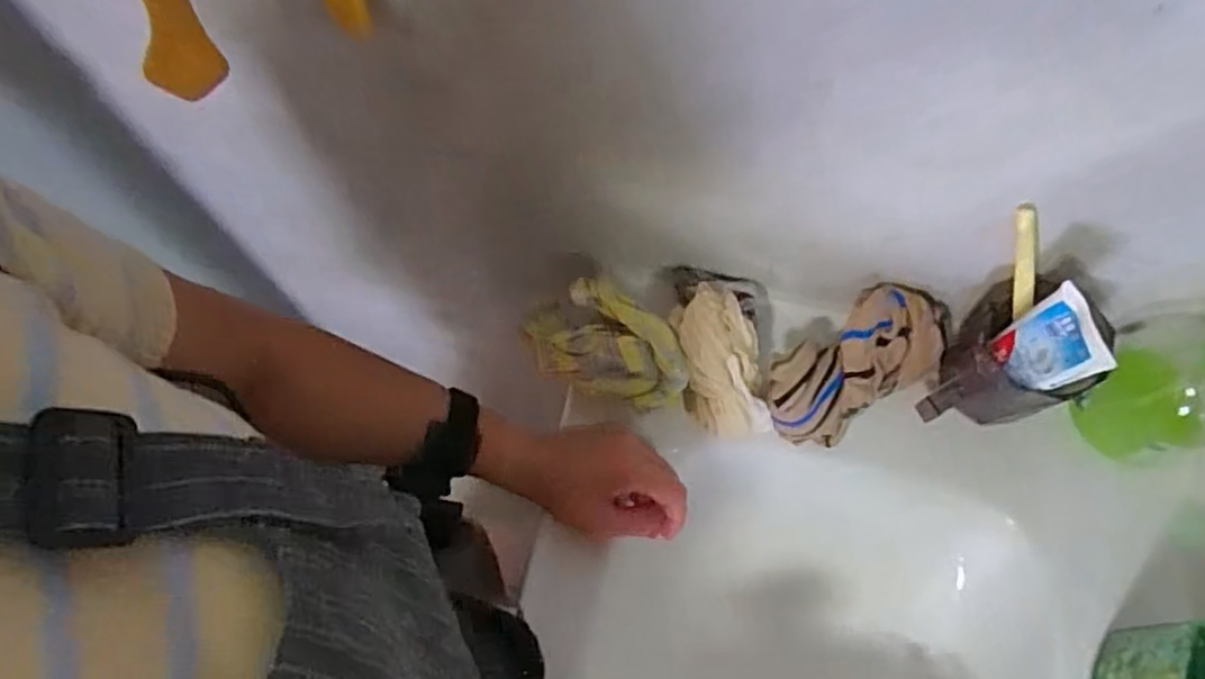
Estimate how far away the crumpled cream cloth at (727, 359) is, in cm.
56.2
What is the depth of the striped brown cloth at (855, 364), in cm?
55.1
